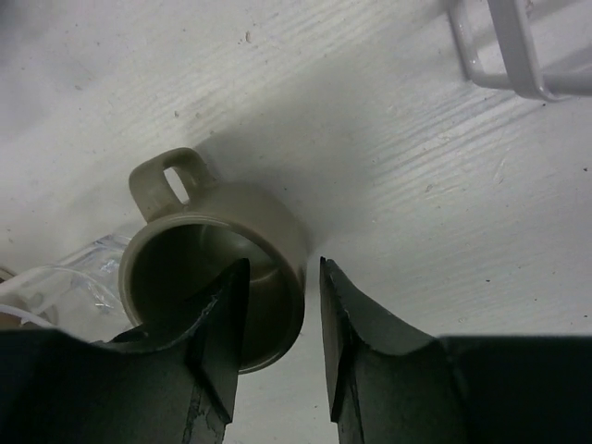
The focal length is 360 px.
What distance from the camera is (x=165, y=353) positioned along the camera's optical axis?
0.199ft

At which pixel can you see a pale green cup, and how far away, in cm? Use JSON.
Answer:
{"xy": [264, 217], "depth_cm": 12.8}

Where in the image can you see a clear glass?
(64, 286)

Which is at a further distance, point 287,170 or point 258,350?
point 287,170

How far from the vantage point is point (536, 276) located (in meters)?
0.165

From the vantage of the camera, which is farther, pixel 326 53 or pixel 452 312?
pixel 452 312

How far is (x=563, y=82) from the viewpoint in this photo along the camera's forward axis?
0.134 metres

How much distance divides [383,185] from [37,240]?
17.9cm

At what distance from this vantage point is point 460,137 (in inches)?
5.73

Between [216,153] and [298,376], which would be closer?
[216,153]

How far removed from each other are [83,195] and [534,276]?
0.217 metres

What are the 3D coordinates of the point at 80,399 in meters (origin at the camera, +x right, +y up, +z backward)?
(-0.025, -0.020, -0.040)

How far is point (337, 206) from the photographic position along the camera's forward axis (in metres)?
0.163

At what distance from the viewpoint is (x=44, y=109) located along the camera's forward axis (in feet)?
0.522

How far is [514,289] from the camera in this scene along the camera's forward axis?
0.555 feet

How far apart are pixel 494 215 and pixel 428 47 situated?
7.6 centimetres

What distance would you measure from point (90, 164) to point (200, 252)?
0.217 ft

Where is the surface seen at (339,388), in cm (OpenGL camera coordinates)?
(0.9, -4.1, -8.9)

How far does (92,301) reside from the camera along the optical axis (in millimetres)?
196
